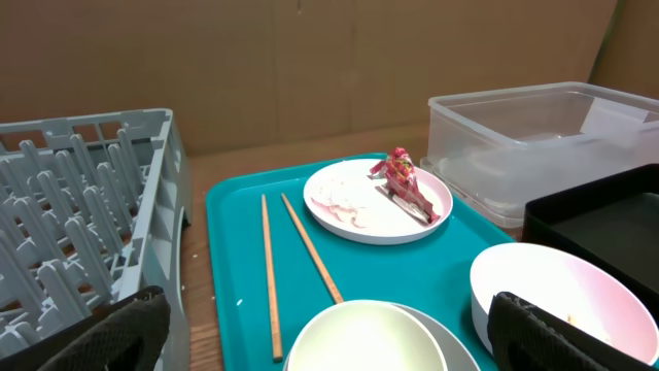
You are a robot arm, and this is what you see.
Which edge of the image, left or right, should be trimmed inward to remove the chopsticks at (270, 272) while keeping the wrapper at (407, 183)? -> left
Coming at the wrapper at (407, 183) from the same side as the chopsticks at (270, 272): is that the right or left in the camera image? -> left
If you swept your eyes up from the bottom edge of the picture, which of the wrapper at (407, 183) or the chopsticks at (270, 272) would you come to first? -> the chopsticks
